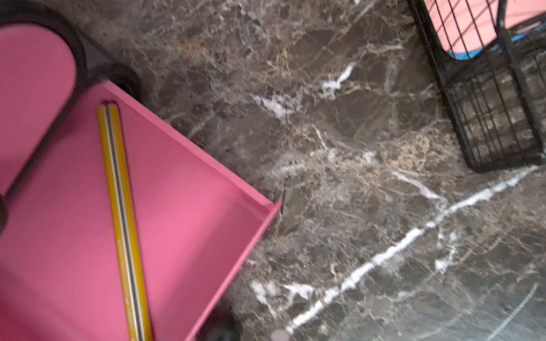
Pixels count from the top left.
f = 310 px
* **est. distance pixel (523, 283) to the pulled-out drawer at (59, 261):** 325 mm
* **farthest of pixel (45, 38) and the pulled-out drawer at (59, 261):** the pulled-out drawer at (59, 261)
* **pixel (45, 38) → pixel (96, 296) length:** 164 mm
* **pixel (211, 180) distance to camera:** 226 mm
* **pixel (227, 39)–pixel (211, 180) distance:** 102 mm
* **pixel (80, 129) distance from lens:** 238 mm
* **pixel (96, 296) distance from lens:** 228 mm
